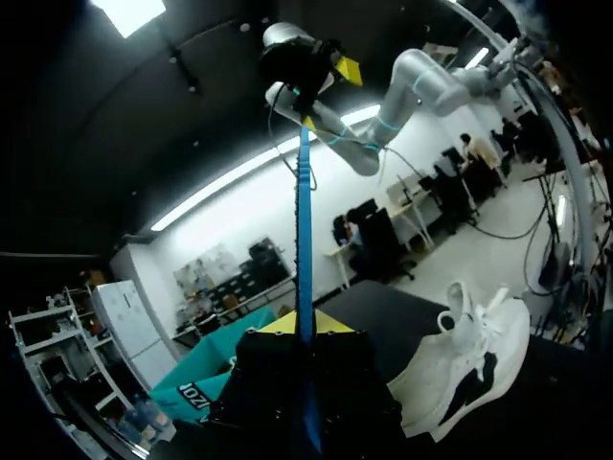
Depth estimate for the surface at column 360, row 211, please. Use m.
about 2.193 m
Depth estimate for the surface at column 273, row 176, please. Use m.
about 3.262 m
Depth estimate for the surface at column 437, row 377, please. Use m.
about 0.156 m
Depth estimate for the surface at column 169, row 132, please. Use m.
about 2.013 m
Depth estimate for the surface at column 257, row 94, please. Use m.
about 2.388 m
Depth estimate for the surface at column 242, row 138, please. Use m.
about 2.897 m
